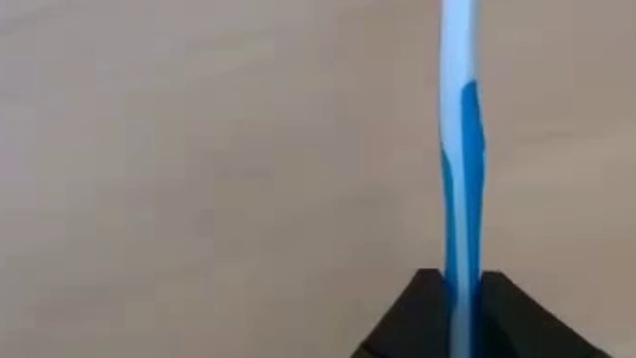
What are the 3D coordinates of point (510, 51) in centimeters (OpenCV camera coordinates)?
(4.7, -3.1, 14.4)

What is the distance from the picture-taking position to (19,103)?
13.2cm

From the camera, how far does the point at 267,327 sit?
5.38 inches

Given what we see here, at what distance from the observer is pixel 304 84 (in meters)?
0.138

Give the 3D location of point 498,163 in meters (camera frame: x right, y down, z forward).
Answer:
(0.044, -0.004, 0.143)

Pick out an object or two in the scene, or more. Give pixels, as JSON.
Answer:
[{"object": "blue-and-white toothbrush", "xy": [463, 73]}]

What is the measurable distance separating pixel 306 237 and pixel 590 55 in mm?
85

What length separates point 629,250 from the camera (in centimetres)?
14.7

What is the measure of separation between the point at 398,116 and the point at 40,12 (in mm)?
78

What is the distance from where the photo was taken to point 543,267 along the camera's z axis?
144 millimetres

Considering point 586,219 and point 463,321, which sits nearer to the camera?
point 463,321

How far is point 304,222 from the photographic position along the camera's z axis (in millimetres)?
138

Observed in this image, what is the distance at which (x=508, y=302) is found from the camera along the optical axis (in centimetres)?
8.7

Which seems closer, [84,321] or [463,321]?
[463,321]

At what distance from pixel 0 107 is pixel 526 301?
0.359 ft

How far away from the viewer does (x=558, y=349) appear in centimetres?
7.1
